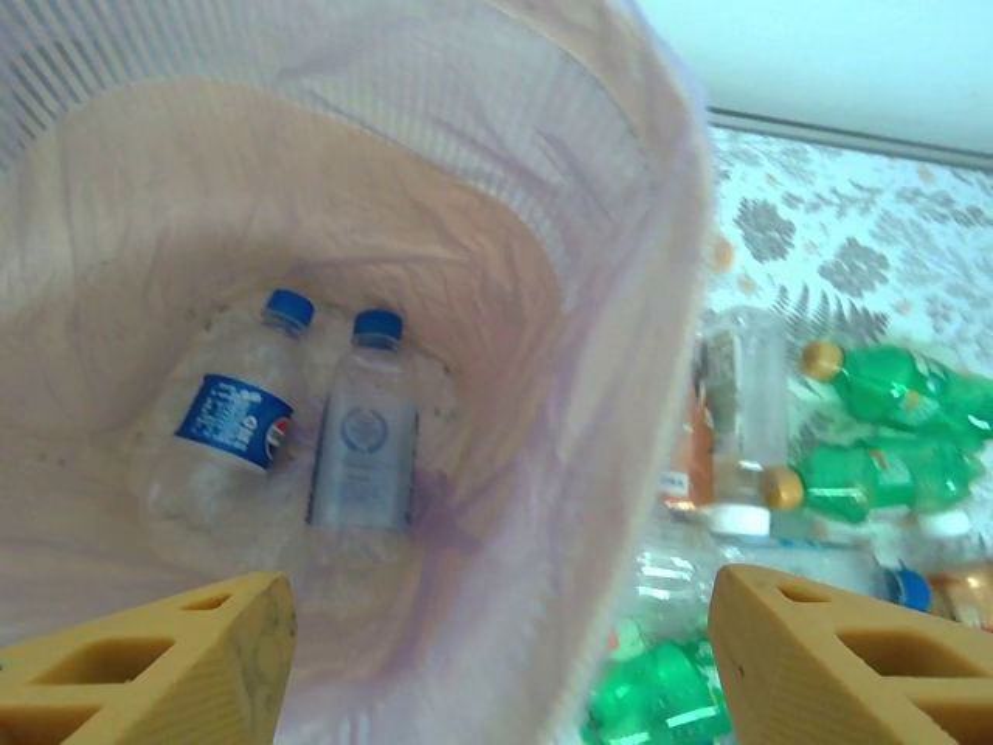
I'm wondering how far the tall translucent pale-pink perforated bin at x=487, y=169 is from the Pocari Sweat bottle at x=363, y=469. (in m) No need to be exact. About 0.19 meters apart.
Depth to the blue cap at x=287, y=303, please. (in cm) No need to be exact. Depth: 39 centimeters.
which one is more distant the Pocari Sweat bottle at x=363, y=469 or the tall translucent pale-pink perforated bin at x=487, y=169 That would be the Pocari Sweat bottle.
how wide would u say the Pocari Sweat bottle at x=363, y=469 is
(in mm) 55 millimeters or so.
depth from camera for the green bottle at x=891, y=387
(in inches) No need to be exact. Roughly 18 inches from the viewpoint.
